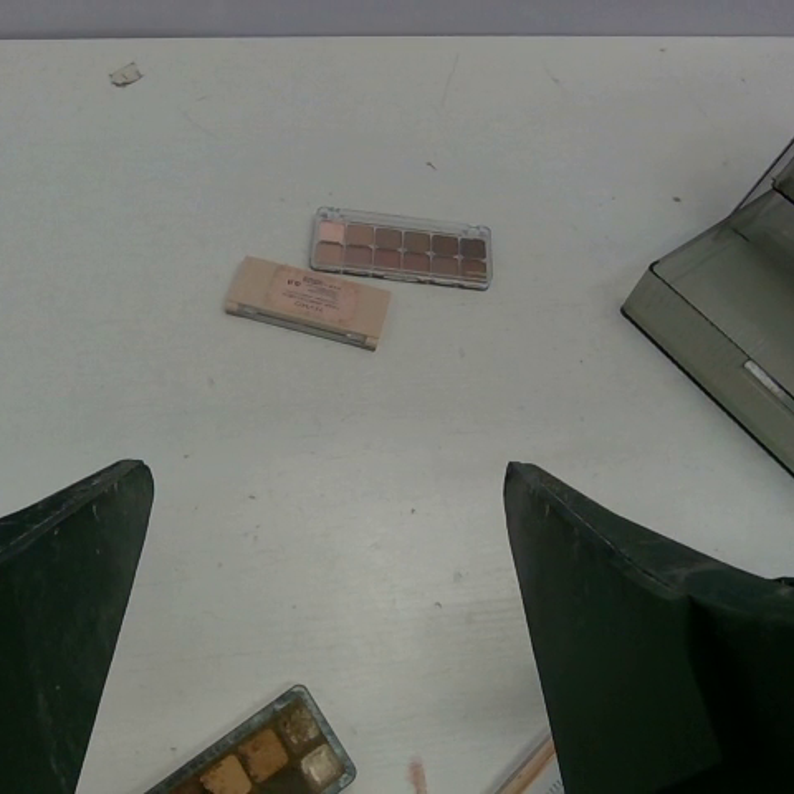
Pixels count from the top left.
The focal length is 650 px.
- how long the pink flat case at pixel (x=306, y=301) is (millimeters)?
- 108 millimeters end to end.
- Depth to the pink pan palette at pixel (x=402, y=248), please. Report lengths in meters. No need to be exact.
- Around 0.47 meters.
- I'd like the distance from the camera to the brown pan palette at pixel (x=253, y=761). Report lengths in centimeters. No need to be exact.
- The depth is 31 centimeters.
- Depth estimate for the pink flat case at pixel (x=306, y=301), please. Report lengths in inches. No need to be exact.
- Maybe 17 inches.
